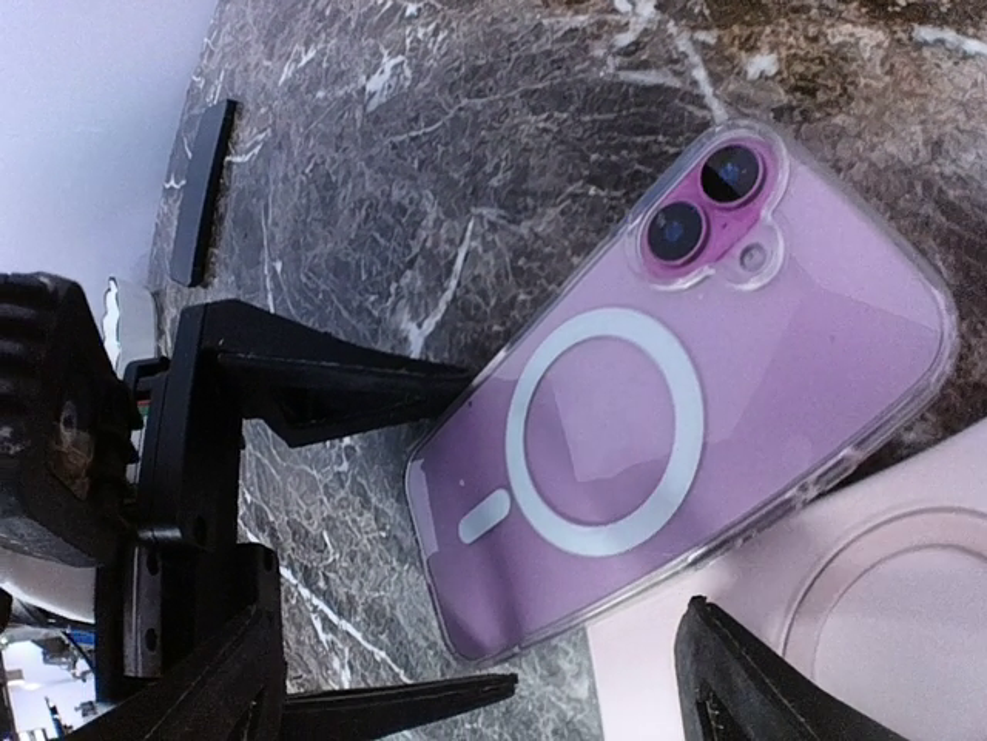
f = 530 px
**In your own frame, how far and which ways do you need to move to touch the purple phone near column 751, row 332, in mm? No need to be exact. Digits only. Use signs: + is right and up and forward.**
[+52, +54, +25]

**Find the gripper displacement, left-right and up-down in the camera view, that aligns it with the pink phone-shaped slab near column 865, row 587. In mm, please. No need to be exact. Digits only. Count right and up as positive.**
[+65, +25]

